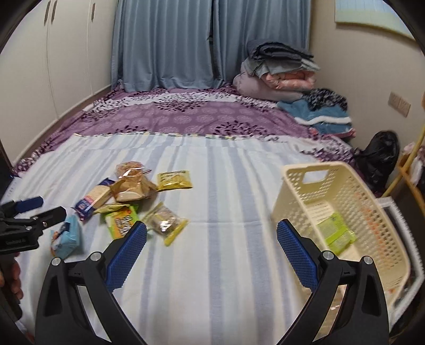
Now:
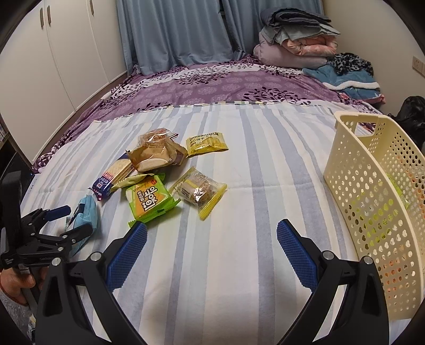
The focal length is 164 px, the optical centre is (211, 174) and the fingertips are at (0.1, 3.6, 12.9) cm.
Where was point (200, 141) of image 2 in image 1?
[169, 178]
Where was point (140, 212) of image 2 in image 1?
[117, 236]
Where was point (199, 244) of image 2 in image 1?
[164, 264]
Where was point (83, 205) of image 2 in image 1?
[68, 224]
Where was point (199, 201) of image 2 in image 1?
[165, 231]
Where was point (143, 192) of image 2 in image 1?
[120, 219]
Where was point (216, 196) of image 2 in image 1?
[179, 228]
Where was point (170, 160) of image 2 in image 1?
[143, 195]
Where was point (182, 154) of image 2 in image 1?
[153, 190]
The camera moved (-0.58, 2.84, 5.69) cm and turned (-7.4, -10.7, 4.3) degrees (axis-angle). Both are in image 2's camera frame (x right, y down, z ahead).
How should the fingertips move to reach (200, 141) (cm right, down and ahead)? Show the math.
Same point in image 1: (169, 178)
Lens distortion: small
With the camera's turn undone = (169, 178) rotated by (7.4, 10.7, -4.3) degrees = (200, 159)
Parallax in y = 159 - 141 = 18 px
Pixels from centre = 159 - 174 = -15 px
Depth = (focal length × move down - pixels from centre × move ahead) / parallax = (164 × 2.84 - (-15) × 5.69) / 18 = (465.76 - (-85.35)) / 18 = 551.11 / 18 = 30.6 cm
Right of the camera ≈ -2.2 cm
Down from the camera ≈ -6.3 cm
From the fingertips = (right, down, depth) - fingertips = (-2.2, -6.3, 30.6) - (0.1, 3.6, 12.9) = (-2.3, -9.9, 17.7) cm
Between the fingers? no
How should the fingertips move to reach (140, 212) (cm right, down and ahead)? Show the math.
Same point in image 1: (117, 236)
Lens distortion: too large to triangulate
Estimated depth ≈ 19.7 cm
Right of the camera ≈ -9.4 cm
Down from the camera ≈ 4.9 cm
From the fingertips = (right, down, depth) - fingertips = (-9.4, 4.9, 19.7) - (0.1, 3.6, 12.9) = (-9.5, 1.3, 6.8) cm
Between the fingers? no
